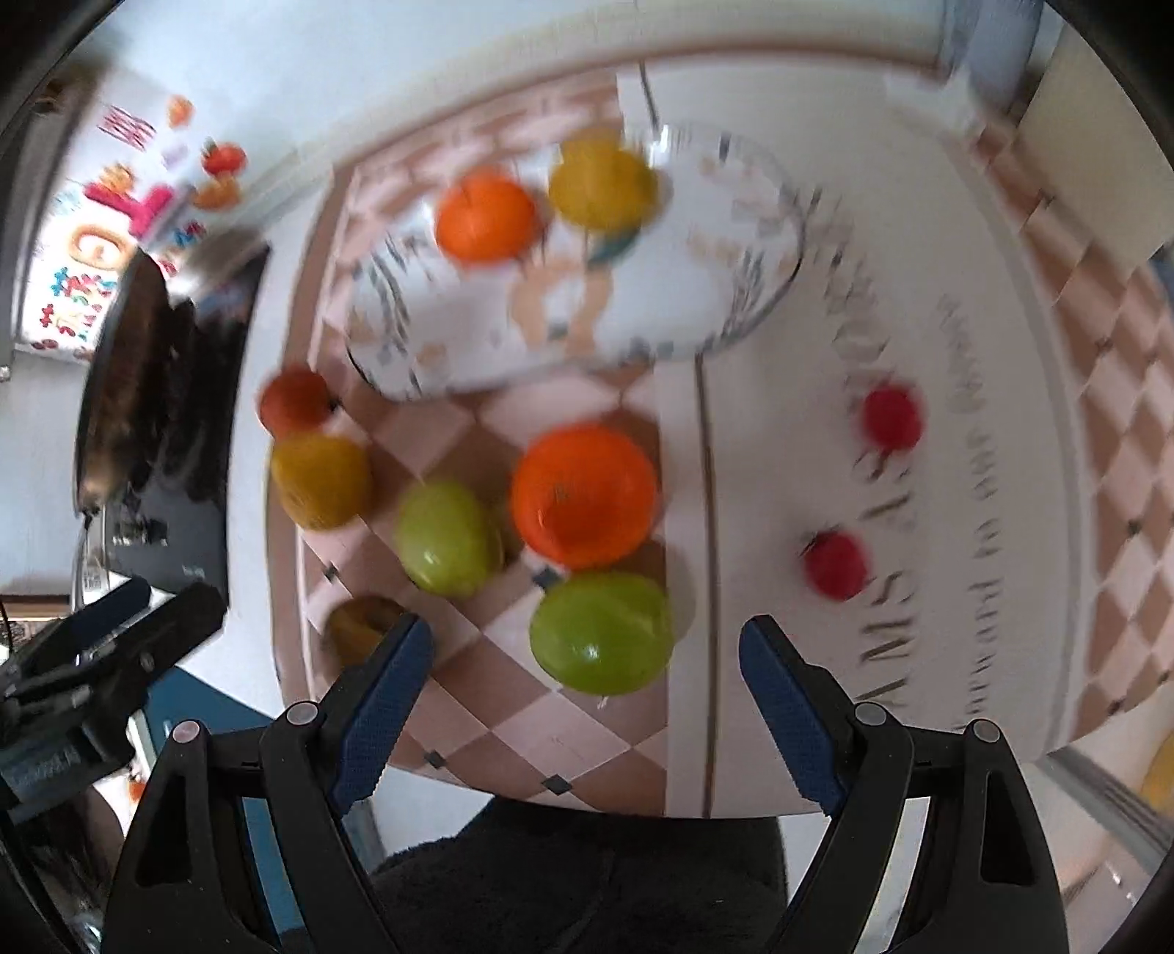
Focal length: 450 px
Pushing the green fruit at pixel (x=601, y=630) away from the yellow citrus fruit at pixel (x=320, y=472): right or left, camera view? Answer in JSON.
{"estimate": "right"}
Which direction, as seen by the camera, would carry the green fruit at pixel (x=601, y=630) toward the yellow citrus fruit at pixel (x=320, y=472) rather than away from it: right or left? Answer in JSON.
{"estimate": "left"}
